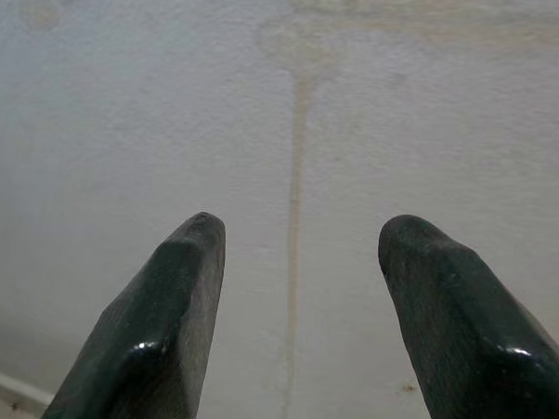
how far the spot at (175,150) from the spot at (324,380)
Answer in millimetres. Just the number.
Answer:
279
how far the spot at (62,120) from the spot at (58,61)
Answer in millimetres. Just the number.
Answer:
51
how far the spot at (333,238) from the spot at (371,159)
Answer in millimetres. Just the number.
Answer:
73
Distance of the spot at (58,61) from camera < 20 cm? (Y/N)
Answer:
N.
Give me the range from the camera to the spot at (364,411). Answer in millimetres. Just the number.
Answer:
399
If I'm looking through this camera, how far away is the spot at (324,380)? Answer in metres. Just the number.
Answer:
0.394
